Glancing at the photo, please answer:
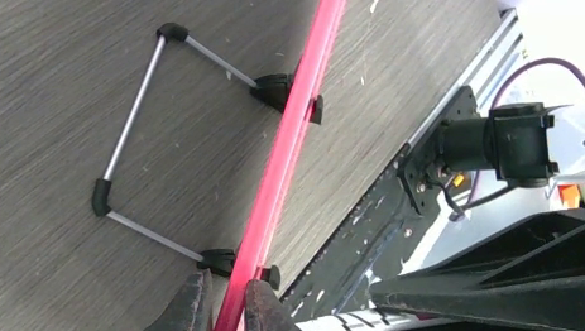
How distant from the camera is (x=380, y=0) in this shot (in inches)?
24.85

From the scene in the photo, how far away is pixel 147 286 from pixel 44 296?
78 mm

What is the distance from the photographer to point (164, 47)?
41.7 centimetres

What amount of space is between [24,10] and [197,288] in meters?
0.288

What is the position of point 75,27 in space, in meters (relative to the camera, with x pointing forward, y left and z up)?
(0.364, 0.147, 0.093)

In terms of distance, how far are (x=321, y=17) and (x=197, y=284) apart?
9.3cm

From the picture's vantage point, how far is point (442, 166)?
692 millimetres

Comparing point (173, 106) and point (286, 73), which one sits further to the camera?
point (286, 73)

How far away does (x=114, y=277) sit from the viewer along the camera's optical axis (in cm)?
37.2

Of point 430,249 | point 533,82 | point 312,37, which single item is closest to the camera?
point 312,37

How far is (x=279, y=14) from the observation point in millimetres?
513

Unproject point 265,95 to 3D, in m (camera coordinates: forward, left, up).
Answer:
(0.484, 0.025, 0.060)

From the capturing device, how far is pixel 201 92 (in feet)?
1.444

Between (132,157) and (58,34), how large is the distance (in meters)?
0.095

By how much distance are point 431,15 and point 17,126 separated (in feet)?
1.760

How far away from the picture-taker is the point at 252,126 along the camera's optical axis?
478mm

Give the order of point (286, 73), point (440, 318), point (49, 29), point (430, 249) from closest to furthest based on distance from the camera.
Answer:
1. point (440, 318)
2. point (49, 29)
3. point (286, 73)
4. point (430, 249)

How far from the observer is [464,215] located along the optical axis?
74.0 centimetres

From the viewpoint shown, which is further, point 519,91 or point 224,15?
point 519,91

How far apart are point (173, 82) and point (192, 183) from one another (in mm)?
79

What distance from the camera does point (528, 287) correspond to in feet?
0.583

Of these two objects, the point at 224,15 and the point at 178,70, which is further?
the point at 224,15

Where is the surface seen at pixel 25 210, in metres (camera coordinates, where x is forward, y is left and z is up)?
(0.330, 0.170, -0.028)
